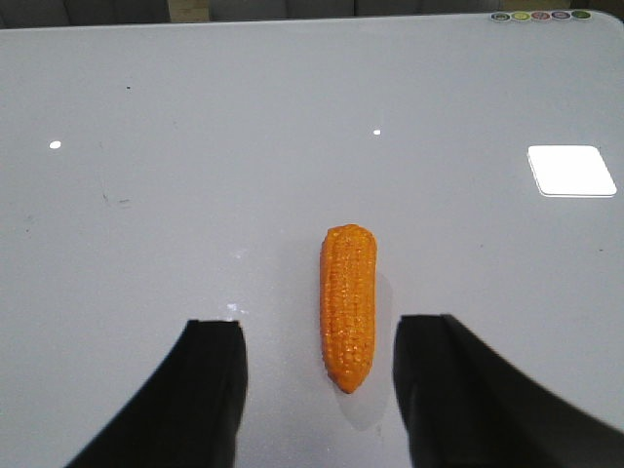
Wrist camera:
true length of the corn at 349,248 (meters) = 0.131
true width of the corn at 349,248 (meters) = 0.039
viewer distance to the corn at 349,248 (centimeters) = 37.8
